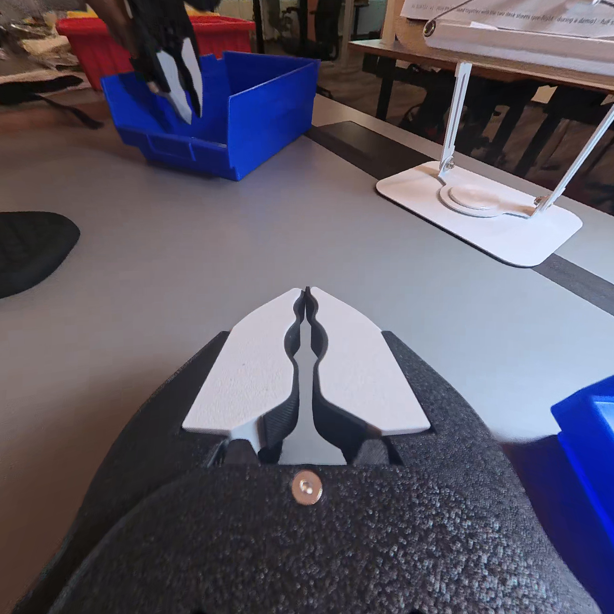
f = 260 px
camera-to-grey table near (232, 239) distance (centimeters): 29.7
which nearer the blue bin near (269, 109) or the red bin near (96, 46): blue bin
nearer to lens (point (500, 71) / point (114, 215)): point (114, 215)
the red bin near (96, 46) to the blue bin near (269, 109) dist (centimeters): 49.2
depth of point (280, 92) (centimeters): 38.5
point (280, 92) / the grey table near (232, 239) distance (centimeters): 26.2
